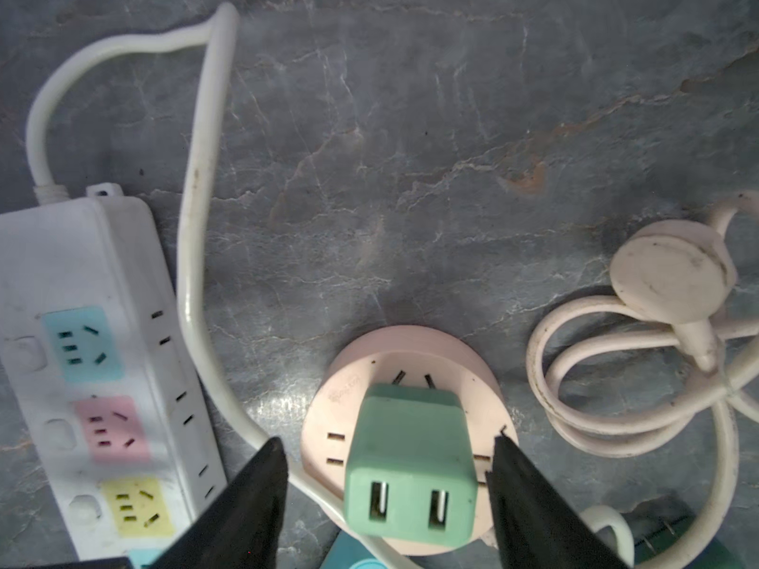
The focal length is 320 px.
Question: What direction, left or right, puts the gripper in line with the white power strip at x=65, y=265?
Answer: left

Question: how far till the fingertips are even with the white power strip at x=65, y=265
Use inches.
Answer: 2.7

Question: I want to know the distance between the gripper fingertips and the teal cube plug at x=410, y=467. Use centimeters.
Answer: 0.8

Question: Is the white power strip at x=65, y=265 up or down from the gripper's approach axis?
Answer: up

